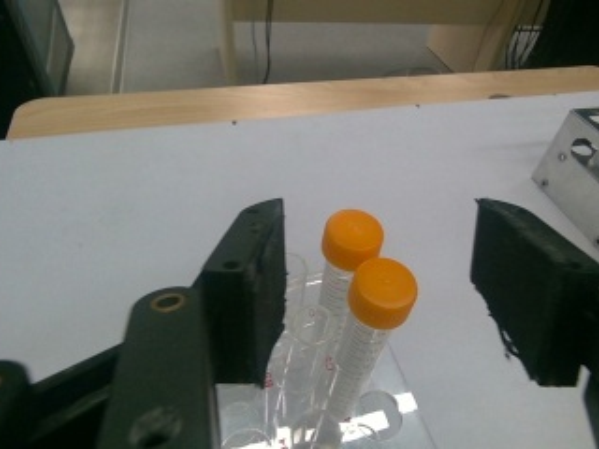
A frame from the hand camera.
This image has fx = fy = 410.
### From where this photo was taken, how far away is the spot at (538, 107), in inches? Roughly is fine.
The camera is 18 in from the spot at (538, 107).

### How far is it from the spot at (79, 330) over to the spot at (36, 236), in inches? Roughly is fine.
About 3 in apart.

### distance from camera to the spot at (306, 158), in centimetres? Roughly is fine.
Roughly 36 cm.

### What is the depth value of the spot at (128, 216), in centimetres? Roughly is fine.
Close to 30 cm.

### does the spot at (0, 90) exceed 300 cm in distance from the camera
no

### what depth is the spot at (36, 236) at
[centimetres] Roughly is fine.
About 29 cm.

